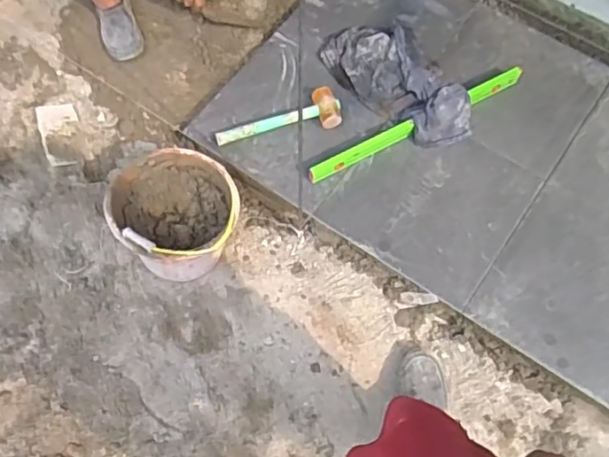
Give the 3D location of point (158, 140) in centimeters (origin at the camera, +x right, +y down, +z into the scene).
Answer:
(-39.9, -24.1, 165.4)

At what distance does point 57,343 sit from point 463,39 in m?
1.350

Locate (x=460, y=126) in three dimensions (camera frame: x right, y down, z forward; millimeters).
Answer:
(402, -264, 1589)

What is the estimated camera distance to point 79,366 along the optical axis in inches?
53.40

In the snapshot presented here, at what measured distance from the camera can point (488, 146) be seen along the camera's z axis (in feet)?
5.200

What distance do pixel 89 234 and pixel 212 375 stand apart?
1.534 ft

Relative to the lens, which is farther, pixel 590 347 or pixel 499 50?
pixel 499 50

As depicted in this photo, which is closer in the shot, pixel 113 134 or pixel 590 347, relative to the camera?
pixel 590 347

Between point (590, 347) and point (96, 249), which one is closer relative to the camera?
point (590, 347)

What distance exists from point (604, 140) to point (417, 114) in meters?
0.494

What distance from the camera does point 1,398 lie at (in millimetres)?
1393

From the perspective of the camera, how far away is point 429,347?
4.558 ft

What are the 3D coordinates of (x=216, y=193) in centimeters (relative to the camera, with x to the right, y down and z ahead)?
(-20.0, -8.0, 138.3)

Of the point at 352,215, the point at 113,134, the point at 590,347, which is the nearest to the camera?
the point at 590,347

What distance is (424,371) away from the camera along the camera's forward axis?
132.2 cm

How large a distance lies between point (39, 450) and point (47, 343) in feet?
0.804

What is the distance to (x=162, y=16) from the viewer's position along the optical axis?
6.012ft

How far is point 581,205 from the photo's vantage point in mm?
1495

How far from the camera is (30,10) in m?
1.884

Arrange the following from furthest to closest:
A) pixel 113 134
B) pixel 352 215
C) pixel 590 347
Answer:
pixel 113 134 > pixel 352 215 > pixel 590 347

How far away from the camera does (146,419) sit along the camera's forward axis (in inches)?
51.66

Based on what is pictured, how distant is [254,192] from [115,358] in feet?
1.698

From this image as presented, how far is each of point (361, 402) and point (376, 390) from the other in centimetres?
4.3
